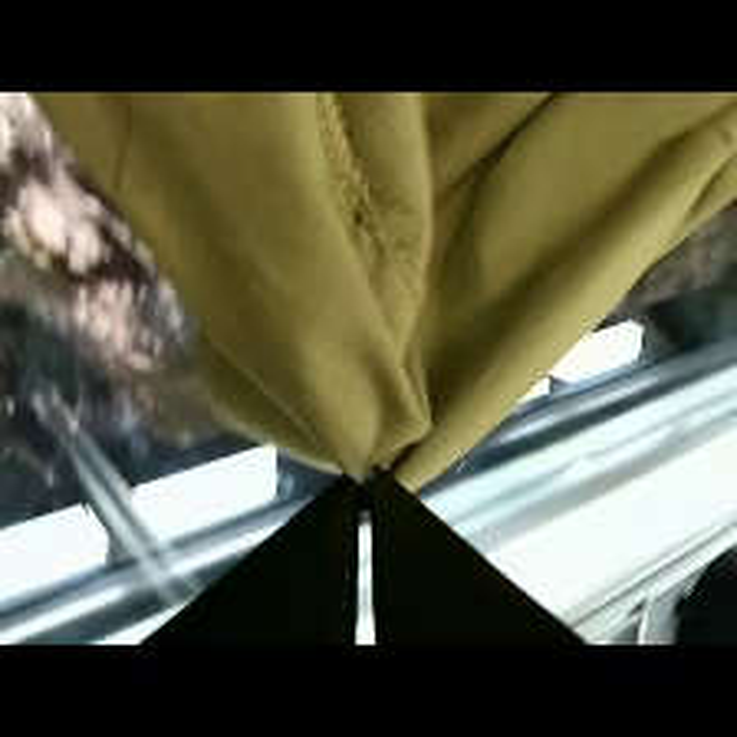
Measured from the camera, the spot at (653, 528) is 52.4 cm away.
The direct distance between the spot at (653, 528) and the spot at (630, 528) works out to 2.8 cm.
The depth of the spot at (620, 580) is 52.6 cm.
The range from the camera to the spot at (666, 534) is 53.9 cm.
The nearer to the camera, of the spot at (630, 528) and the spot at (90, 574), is the spot at (90, 574).
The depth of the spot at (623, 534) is 50.5 cm.
